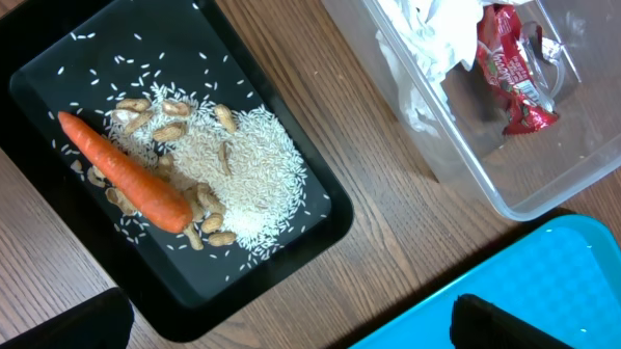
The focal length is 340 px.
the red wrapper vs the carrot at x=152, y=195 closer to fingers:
carrot
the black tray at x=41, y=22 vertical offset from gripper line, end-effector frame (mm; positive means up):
+74
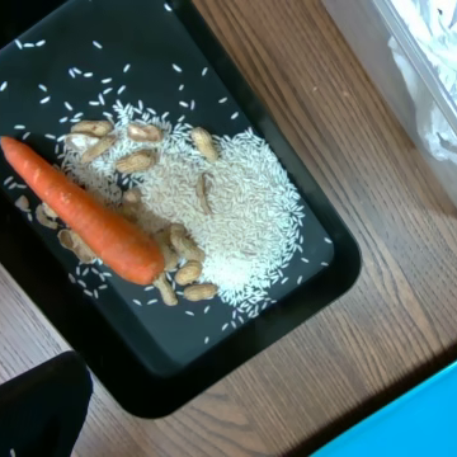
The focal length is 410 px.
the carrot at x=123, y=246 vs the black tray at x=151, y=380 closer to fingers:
carrot
